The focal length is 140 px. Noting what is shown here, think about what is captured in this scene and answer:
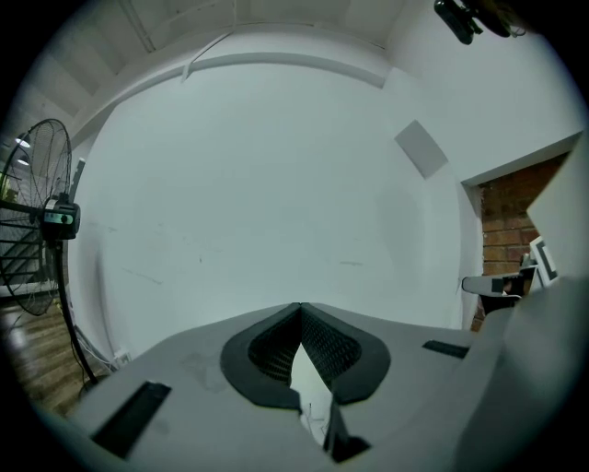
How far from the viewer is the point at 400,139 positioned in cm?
45.0

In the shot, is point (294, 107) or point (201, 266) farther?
point (294, 107)

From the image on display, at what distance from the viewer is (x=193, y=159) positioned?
393mm

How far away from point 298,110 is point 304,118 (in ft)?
0.177

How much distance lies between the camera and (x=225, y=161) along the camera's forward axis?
0.403 metres

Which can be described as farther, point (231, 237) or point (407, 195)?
point (407, 195)

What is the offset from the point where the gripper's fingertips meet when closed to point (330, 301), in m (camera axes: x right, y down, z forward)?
(0.095, 0.149, 0.289)

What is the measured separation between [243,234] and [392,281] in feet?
1.718

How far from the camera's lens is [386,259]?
1.404ft

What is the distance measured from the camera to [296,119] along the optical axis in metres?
0.437

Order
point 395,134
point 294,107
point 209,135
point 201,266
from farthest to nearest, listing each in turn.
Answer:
point 395,134
point 294,107
point 209,135
point 201,266

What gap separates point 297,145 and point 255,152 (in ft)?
0.480

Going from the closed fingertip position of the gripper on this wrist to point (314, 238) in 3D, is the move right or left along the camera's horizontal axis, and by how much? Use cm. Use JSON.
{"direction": "right", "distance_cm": 4.2}

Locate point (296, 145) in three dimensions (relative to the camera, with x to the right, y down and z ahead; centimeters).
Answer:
(-0.3, -31.4, 42.8)

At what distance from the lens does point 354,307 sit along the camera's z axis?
0.404 metres

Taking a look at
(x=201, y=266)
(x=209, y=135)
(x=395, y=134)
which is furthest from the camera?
(x=395, y=134)

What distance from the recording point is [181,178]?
0.384 meters

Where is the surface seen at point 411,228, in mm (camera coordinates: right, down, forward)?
(442, -32, 449)

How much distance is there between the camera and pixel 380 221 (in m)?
0.436

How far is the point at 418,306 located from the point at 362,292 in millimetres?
303

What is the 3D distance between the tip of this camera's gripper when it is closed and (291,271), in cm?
29.2

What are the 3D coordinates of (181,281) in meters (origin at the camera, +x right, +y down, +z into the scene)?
(-0.374, 0.146, 0.361)

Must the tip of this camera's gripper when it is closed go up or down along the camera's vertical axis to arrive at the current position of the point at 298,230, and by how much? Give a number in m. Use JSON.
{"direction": "up", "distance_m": 0.069}

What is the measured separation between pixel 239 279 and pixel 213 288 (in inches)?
3.65

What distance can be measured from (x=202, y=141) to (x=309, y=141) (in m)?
0.397

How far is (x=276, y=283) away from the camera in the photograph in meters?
0.390

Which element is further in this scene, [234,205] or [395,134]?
[395,134]
